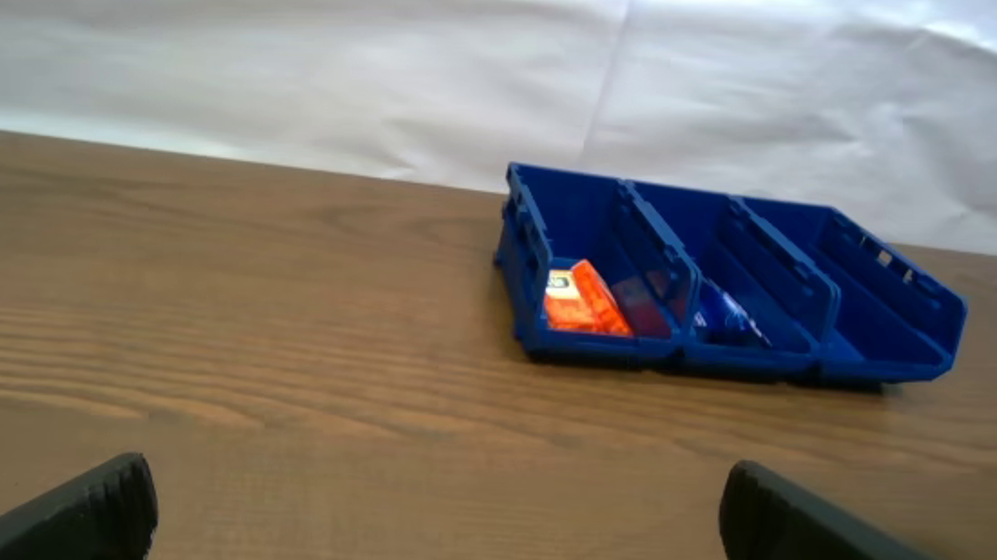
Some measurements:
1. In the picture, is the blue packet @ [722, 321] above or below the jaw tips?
In the picture, the blue packet @ [722, 321] is above the jaw tips.
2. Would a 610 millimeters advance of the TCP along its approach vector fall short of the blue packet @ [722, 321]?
no
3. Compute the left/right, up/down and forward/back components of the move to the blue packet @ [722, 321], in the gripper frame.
Shift 19.1 centimeters right, 13.9 centimeters down and 30.1 centimeters forward.
